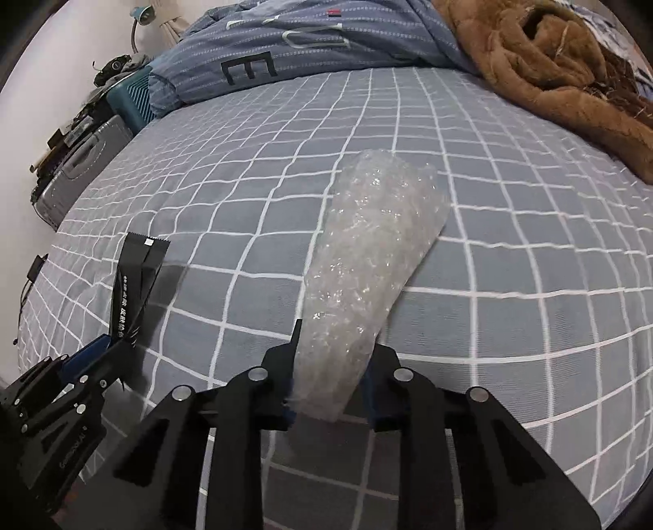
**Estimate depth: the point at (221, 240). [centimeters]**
18.4 cm

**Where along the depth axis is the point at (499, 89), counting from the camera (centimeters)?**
31.1 cm

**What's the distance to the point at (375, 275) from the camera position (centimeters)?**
10.4 cm

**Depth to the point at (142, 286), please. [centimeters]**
13.9 cm

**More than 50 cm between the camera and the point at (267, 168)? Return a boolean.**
False

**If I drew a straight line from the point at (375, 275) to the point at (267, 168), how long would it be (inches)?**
7.5 in

